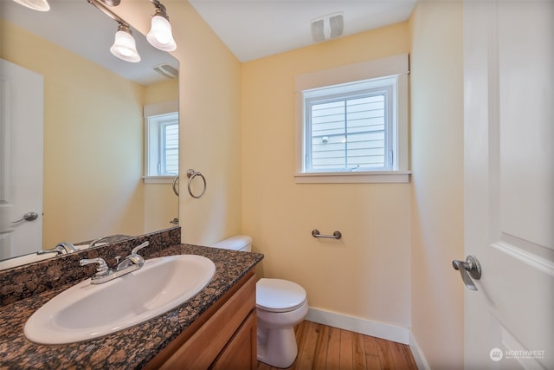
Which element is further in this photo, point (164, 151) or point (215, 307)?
point (164, 151)

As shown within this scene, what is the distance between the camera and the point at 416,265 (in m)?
1.26

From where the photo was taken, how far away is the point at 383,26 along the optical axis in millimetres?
1392

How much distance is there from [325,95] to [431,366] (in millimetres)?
1902

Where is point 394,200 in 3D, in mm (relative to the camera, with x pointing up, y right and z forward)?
(-113, 851, 1392)

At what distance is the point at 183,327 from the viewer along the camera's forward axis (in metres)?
0.48

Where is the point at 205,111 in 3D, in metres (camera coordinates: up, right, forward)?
(0.53, -0.52, 1.38)

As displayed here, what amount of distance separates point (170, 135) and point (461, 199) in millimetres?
1444

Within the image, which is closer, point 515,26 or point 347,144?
point 515,26

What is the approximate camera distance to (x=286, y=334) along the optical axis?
1244 mm

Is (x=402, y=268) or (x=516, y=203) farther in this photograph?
(x=402, y=268)

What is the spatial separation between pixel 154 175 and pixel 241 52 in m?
1.33

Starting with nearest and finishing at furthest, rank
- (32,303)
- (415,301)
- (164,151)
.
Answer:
1. (32,303)
2. (164,151)
3. (415,301)

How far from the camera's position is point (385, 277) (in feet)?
4.67

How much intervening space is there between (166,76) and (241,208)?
1.16m

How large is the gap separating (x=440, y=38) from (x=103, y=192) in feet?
5.60

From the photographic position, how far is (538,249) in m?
0.38

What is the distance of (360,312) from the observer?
149cm

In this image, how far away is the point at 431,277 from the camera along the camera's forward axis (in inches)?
41.1

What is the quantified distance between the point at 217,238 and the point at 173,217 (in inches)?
17.8

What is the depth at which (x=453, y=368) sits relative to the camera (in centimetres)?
83

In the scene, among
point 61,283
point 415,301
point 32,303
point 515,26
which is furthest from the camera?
point 415,301

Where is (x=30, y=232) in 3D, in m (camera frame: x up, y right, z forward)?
(-0.16, -0.82, 0.64)
